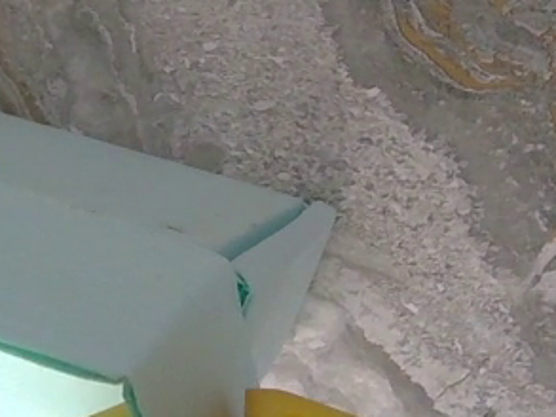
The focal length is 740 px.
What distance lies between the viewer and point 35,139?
0.204 metres

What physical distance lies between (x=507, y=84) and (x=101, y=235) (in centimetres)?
12.6

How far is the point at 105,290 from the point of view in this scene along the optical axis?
9.4 centimetres

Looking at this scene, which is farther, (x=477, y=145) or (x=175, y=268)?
(x=477, y=145)

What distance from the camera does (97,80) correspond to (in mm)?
213

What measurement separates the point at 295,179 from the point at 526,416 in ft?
0.280

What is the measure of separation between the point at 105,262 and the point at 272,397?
2.9 centimetres

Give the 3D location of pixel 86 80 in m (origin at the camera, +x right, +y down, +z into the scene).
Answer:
(-0.057, -0.038, 0.214)

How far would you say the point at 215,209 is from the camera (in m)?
0.184

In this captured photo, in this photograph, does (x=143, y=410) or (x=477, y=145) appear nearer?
(x=143, y=410)

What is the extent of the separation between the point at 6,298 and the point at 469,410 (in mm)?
148

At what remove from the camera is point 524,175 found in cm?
19.6

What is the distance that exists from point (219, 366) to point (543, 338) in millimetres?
125

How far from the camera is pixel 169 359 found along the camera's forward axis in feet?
0.287

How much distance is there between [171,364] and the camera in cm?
8.8

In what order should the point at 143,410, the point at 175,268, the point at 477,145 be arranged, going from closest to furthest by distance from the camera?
the point at 143,410
the point at 175,268
the point at 477,145

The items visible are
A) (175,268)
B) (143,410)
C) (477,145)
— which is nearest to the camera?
(143,410)

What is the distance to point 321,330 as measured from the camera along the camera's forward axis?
0.209 m

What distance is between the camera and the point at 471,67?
0.196 metres

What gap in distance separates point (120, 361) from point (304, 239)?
0.347 feet

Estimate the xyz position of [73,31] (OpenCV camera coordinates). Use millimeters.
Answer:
(-61, -53, 213)

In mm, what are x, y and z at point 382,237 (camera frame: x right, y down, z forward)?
(27, 8, 204)

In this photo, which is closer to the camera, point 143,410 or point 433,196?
point 143,410
